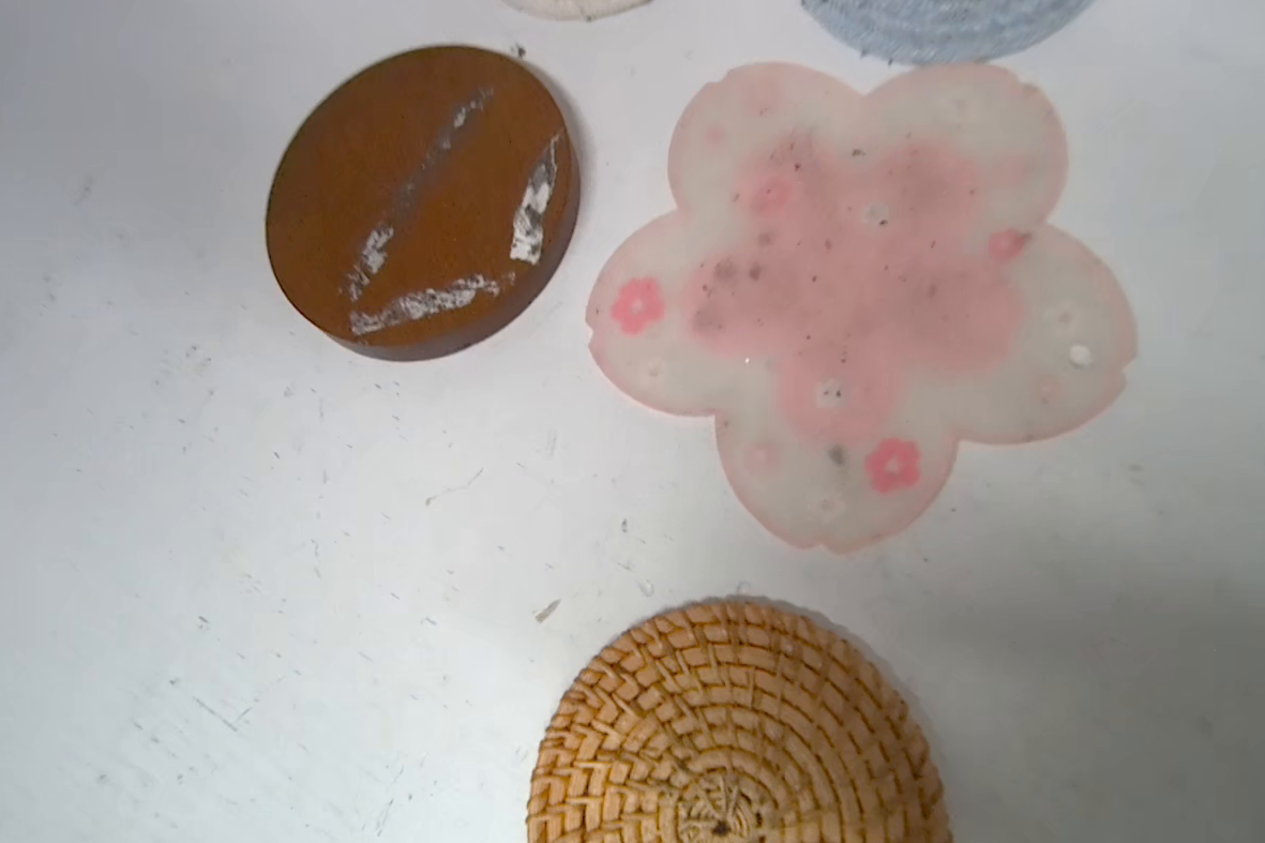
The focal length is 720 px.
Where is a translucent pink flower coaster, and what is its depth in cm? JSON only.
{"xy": [854, 303], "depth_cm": 21.7}
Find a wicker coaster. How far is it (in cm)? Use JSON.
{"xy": [740, 830], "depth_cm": 18.4}
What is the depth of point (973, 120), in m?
0.227
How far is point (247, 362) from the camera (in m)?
0.248
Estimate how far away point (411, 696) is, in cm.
20.9
